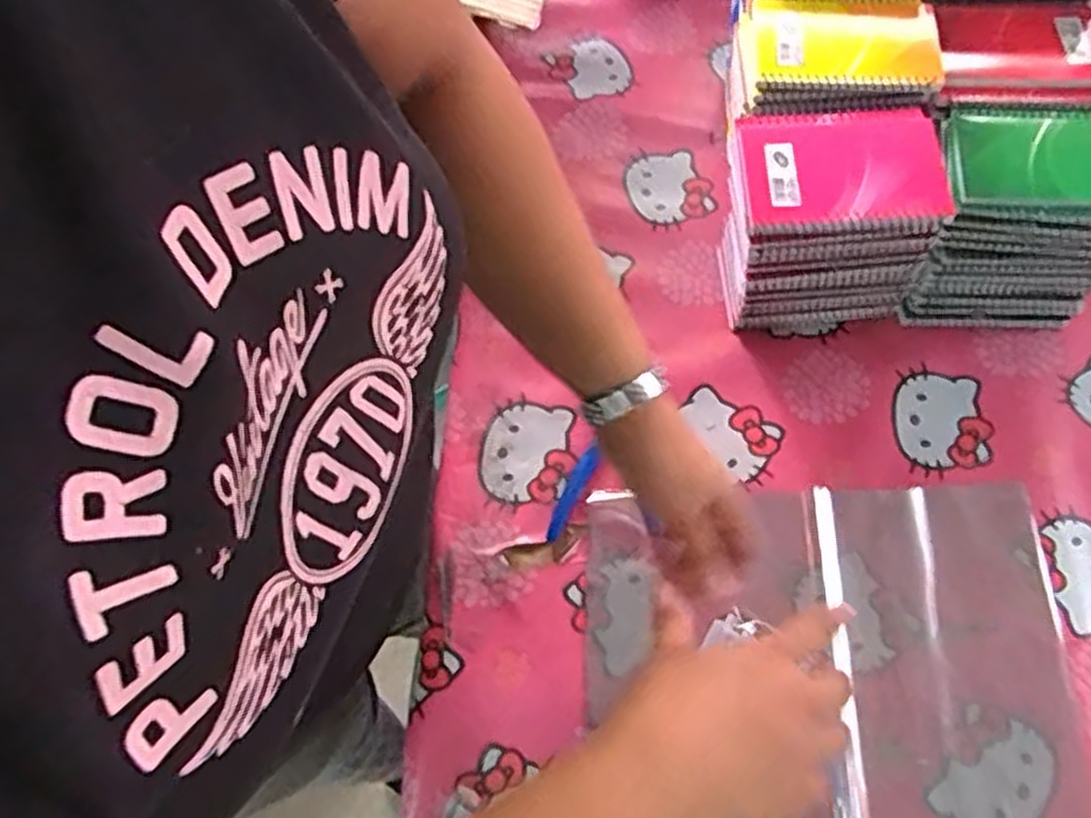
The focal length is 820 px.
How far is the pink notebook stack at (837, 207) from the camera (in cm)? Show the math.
Endpoints: (728, 217), (952, 217)
Real size ≈ 16.8 cm
Size in the image = 952 − 728 = 224 px
Depth = focal length × real size ÷ size in the image = 820 × 16.8 ÷ 224 = 61.5 cm
